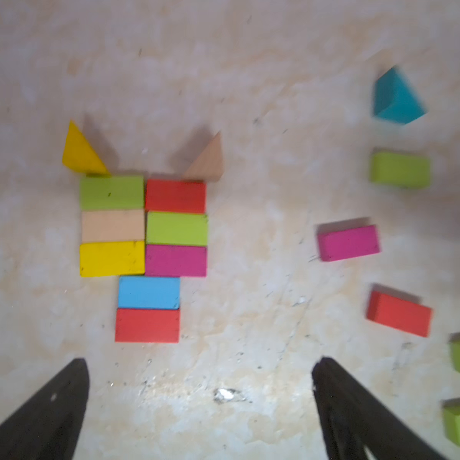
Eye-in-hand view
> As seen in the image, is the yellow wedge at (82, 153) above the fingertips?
yes
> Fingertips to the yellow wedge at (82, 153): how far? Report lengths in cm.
21.1 centimetres
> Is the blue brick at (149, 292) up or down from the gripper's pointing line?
down
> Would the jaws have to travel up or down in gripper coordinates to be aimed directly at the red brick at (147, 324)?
down
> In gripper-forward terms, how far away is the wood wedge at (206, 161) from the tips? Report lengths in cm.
18.4 centimetres
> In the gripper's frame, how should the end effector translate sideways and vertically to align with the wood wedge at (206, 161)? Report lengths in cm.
right by 0.6 centimetres; up by 2.9 centimetres
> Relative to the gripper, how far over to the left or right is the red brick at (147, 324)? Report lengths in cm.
left by 5.0 centimetres
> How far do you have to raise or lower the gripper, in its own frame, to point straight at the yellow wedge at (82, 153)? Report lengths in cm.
up by 3.7 centimetres
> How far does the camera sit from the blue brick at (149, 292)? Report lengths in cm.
25.0 centimetres
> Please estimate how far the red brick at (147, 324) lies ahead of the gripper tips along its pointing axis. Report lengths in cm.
11.9 centimetres
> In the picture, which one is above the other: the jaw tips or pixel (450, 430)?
the jaw tips
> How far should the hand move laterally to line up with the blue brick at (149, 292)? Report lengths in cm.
left by 4.9 centimetres
